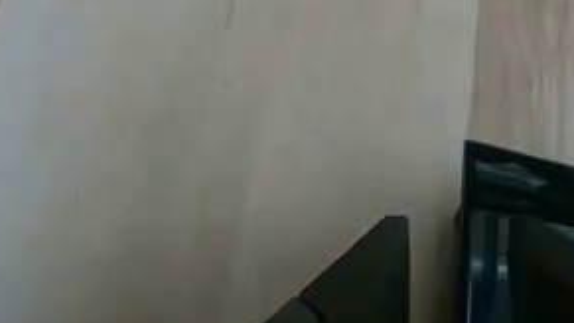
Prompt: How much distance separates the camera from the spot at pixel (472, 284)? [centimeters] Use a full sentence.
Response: The picture puts the spot at pixel (472, 284) at a depth of 11 cm.

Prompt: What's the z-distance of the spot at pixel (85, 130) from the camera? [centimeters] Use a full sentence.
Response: The camera is separated from the spot at pixel (85, 130) by 11 cm.

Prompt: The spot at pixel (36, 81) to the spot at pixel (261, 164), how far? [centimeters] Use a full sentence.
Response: distance from the spot at pixel (36, 81) to the spot at pixel (261, 164) is roughly 4 cm

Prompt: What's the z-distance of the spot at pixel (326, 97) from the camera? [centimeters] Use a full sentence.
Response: The camera is separated from the spot at pixel (326, 97) by 12 cm.

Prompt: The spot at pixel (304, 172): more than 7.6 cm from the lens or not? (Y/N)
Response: Y

